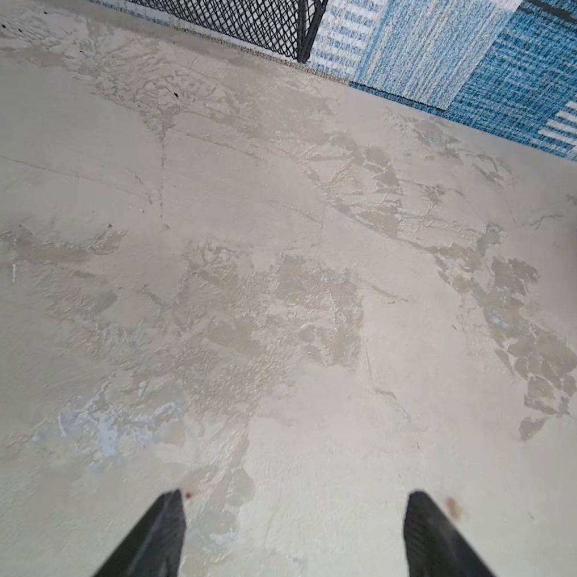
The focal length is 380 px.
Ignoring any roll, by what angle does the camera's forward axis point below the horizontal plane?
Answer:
58°.
